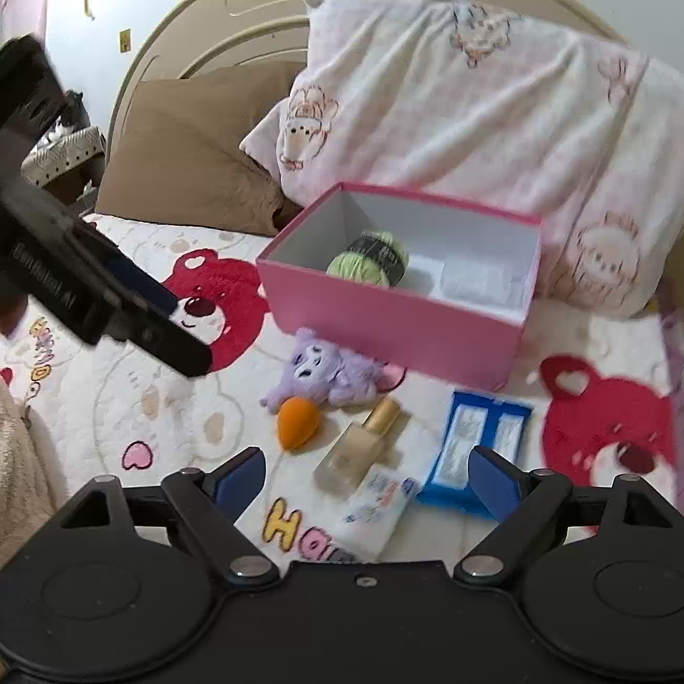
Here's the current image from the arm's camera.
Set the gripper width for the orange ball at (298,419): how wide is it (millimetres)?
About 41 mm.
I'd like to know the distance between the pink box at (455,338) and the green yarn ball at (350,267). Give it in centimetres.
About 15.2 cm.
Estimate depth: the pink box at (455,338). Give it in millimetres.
About 359 mm.
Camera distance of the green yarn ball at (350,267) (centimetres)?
About 43.3 cm.
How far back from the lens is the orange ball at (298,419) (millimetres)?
About 361 mm.
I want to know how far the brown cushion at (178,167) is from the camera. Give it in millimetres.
About 629 mm.
